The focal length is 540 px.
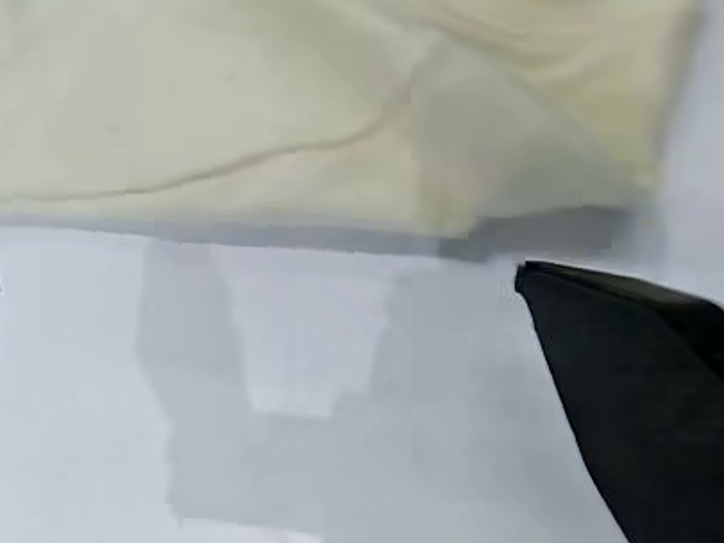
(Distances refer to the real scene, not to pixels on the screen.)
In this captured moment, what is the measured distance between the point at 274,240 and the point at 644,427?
10.2 centimetres

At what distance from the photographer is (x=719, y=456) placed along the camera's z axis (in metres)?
0.062

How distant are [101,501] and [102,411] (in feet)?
0.077

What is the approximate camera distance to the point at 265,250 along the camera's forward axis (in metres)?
0.150

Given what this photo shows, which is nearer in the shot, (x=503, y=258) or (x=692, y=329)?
(x=692, y=329)

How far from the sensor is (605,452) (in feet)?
0.265

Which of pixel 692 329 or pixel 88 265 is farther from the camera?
pixel 88 265

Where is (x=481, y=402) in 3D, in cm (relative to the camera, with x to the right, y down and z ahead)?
(2.9, 3.2, 13.7)

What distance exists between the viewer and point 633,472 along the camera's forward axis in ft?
0.246

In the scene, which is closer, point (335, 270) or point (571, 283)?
point (571, 283)

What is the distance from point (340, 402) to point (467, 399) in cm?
3.2

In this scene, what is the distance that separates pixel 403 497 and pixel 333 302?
51 millimetres

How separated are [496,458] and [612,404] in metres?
0.060

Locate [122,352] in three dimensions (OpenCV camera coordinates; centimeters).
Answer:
(-6.9, 2.3, 14.9)

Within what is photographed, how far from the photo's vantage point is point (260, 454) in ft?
0.455

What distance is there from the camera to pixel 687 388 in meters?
0.066

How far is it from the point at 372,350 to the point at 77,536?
0.093m

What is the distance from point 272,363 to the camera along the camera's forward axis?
0.474ft

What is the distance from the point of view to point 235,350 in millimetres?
146

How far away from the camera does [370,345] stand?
14.3 cm

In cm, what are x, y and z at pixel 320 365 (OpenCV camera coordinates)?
(-1.1, 2.5, 14.3)
